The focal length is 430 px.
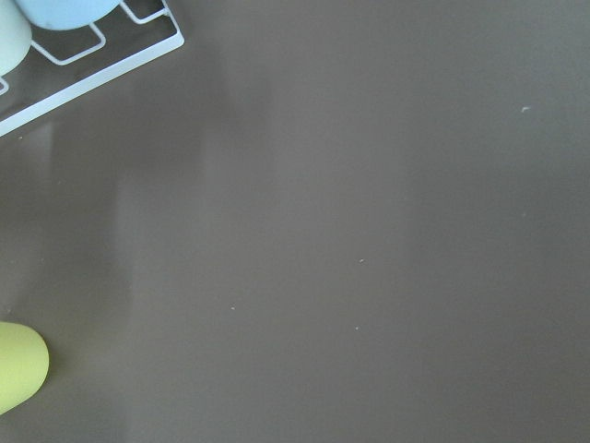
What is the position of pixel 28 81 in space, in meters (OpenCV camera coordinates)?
(-0.217, -0.116, 0.347)

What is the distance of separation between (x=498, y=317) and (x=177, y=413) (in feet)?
0.770

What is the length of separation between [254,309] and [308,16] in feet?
0.784

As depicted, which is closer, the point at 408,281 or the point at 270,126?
the point at 408,281

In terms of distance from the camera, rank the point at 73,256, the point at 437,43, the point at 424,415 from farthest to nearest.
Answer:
the point at 437,43 > the point at 73,256 > the point at 424,415

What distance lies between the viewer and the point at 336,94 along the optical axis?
1.107 feet

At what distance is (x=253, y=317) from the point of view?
0.308 metres

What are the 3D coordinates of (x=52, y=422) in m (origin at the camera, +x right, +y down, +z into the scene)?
(-0.171, 0.139, 0.300)

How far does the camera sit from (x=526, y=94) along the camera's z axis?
33.2 centimetres

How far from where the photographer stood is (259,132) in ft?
1.095

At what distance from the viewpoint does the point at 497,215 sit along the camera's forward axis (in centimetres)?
31.5

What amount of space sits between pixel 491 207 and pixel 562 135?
81mm

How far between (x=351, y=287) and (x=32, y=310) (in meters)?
0.235

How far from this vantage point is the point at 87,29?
0.347m

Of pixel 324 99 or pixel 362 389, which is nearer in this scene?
pixel 362 389

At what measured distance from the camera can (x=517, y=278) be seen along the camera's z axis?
0.306 m

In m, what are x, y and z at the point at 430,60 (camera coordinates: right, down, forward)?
(0.107, -0.130, 0.340)

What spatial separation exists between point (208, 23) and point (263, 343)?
25.9cm

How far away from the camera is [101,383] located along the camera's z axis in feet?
0.996

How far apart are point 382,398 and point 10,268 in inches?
11.35

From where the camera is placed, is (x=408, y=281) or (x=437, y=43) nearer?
(x=408, y=281)

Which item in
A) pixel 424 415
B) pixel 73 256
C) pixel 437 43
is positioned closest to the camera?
pixel 424 415

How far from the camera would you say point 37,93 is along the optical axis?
13.58 inches
